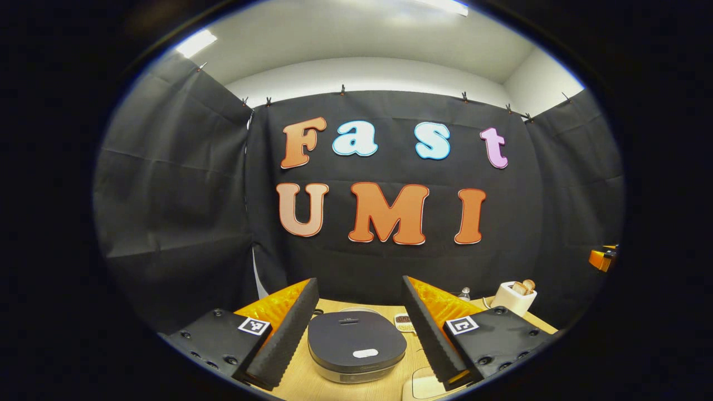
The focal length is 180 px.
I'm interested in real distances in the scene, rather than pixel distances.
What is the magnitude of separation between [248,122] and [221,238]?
33.60 inches

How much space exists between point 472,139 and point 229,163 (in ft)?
4.414

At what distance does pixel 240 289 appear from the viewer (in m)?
0.758

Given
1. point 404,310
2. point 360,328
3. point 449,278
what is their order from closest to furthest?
1. point 360,328
2. point 404,310
3. point 449,278

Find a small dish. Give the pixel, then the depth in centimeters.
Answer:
(403,321), 55.1 centimeters

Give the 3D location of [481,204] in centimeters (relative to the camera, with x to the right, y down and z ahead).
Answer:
(61.1, 0.7, 72.8)

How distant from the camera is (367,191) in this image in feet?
2.623

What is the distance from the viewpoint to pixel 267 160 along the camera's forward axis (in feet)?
3.053

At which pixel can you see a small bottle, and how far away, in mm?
[464,293], 497 mm

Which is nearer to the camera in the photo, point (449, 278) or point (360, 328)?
point (360, 328)

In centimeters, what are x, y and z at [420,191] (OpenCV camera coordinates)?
(28.2, -5.9, 76.9)

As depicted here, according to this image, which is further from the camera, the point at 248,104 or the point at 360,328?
the point at 248,104

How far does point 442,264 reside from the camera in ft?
2.437

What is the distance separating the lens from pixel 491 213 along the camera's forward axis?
71.5 centimetres

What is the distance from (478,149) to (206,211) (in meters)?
1.411

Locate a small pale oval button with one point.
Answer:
[365, 352]

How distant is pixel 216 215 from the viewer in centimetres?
68.7

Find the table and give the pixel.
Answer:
(298,384)

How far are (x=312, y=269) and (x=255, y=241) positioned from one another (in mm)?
406

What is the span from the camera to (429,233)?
2.496 ft

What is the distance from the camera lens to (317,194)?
84.1cm

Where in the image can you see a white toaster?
(513,296)
